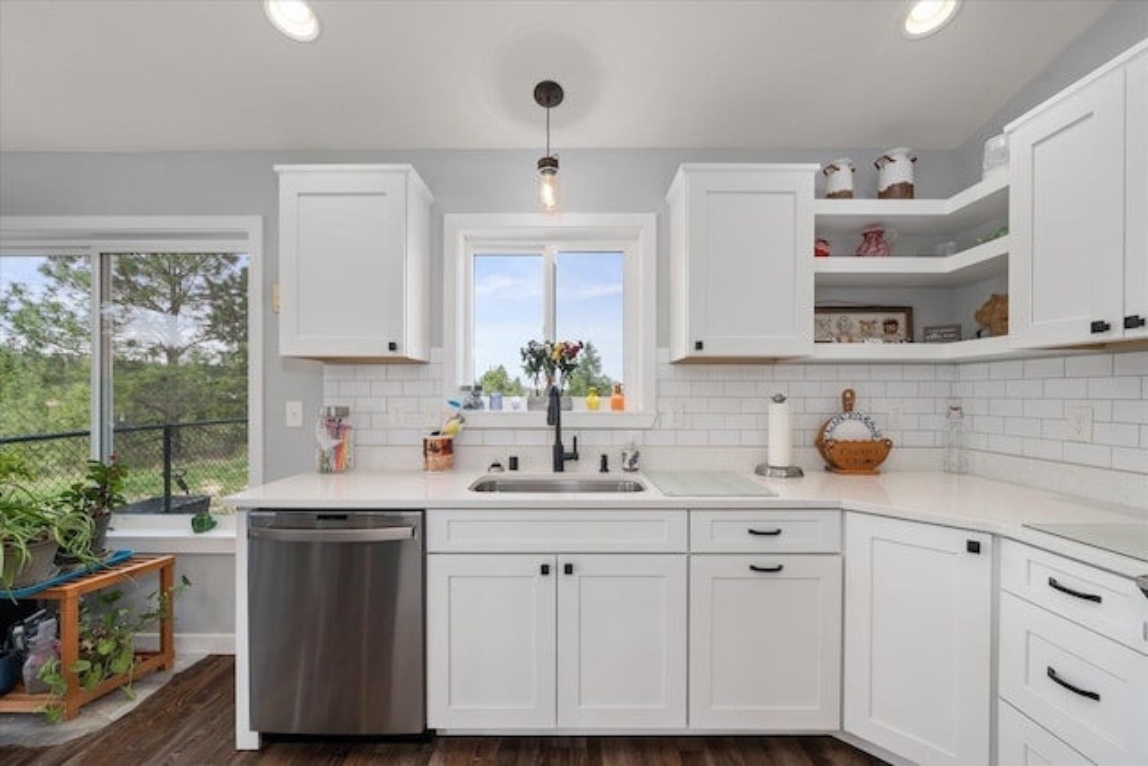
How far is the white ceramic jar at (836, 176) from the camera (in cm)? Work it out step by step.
Endpoints: (839, 159), (839, 199)
Real span: about 17.8 cm
Span in pixels = 199 - 159 = 40 px
Focal length: about 500 px
Distance = focal length * real span / span in pixels = 500 * 17.8 / 40 = 222.5 cm
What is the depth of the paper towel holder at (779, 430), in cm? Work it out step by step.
Endpoints: (784, 394), (768, 477)
Real span: about 36.9 cm
Span in pixels = sqrt((784 - 768)^2 + (477 - 394)^2) = 85 px
Distance = focal length * real span / span in pixels = 500 * 36.9 / 85 = 217.1 cm
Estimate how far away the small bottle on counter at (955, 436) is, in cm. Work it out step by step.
Endpoints: (954, 400), (953, 473)
Real span: about 34.1 cm
Span in pixels = sqrt((954 - 953)^2 + (473 - 400)^2) = 73 px
Distance = focal length * real span / span in pixels = 500 * 34.1 / 73 = 233.6 cm
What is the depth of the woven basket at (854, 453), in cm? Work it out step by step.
Endpoints: (817, 448), (892, 447)
Real span: about 33.6 cm
Span in pixels = sqrt((892 - 817)^2 + (448 - 447)^2) = 75 px
Distance = focal length * real span / span in pixels = 500 * 33.6 / 75 = 224.0 cm
